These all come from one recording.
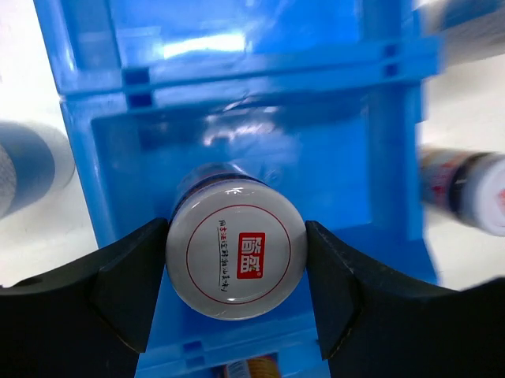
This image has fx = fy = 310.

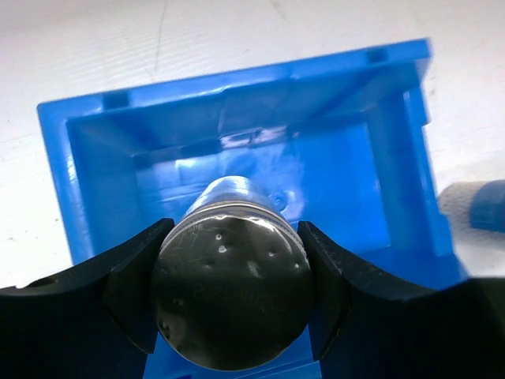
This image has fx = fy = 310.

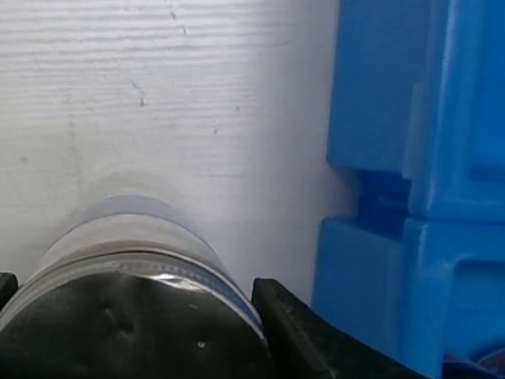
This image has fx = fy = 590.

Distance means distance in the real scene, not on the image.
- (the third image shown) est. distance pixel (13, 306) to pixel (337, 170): 208 mm
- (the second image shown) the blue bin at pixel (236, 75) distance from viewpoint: 156 mm
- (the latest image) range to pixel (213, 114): 271 mm
